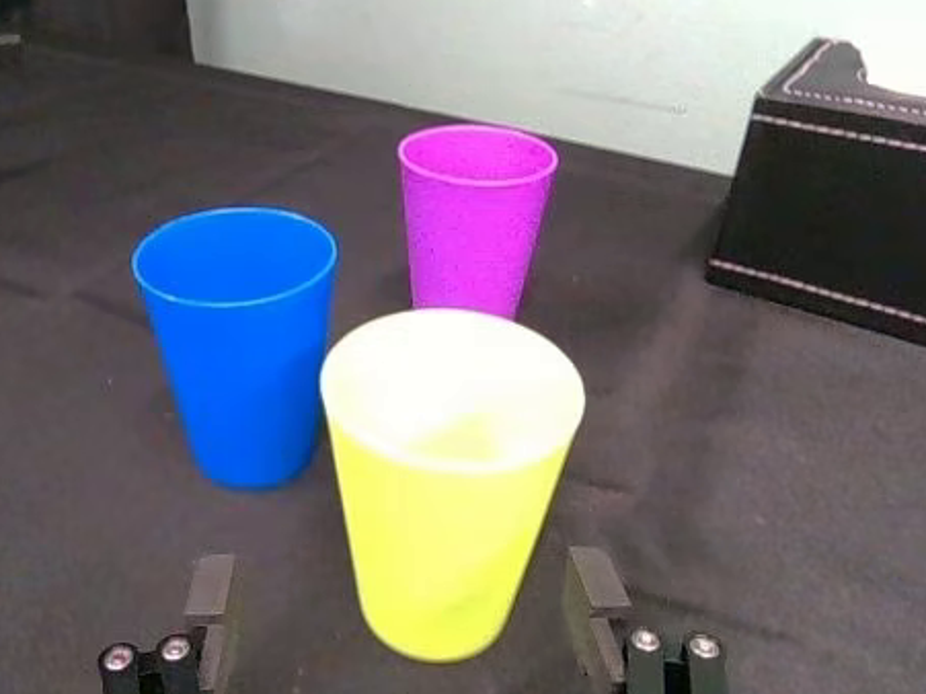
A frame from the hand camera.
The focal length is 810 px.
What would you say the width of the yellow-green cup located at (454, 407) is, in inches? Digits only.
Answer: 2
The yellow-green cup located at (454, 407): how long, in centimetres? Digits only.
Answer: 9
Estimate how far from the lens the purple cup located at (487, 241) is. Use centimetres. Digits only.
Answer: 32
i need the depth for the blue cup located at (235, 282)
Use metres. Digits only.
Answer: 0.29
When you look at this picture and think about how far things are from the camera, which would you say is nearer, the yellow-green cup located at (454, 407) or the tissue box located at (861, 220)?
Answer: yellow-green cup
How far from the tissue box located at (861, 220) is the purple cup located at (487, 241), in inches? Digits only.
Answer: 7
